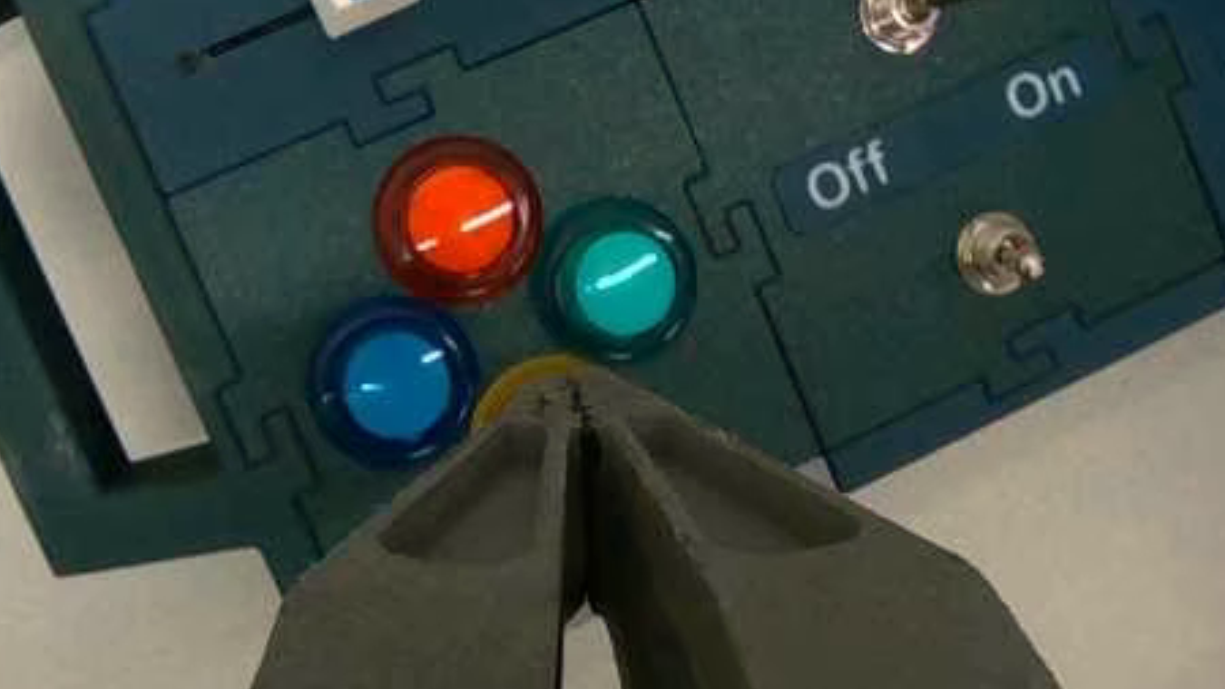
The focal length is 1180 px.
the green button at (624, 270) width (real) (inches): 0.8
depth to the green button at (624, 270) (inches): 8.9
